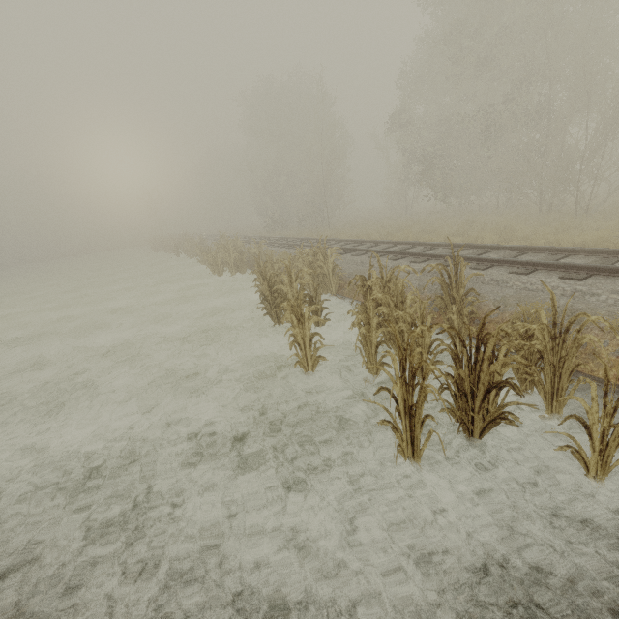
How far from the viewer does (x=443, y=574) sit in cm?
266

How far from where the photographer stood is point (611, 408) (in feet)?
8.90

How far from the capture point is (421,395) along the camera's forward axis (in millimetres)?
3168

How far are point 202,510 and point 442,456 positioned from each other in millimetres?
2920

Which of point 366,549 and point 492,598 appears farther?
point 366,549

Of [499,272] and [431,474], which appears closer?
[431,474]

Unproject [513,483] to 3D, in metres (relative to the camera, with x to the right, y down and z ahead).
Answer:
(2.19, 1.87, 3.33)

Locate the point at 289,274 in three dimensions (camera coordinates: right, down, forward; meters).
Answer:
(-0.48, -0.86, 7.52)

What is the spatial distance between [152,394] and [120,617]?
400 centimetres

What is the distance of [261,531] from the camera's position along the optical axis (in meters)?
3.26

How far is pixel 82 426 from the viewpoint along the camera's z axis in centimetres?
553

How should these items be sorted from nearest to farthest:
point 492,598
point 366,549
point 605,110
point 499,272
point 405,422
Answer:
point 492,598 → point 366,549 → point 405,422 → point 499,272 → point 605,110

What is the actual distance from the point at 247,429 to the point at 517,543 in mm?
3513

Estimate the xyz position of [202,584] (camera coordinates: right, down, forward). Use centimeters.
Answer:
(-99, 254, 286)

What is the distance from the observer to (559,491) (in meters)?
3.16

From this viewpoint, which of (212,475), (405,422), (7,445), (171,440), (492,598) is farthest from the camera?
(7,445)

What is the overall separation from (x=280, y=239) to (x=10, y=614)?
67.6 ft

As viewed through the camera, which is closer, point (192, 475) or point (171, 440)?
point (192, 475)

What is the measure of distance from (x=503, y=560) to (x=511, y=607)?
1.13ft

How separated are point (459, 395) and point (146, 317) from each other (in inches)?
447

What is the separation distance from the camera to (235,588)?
279 cm
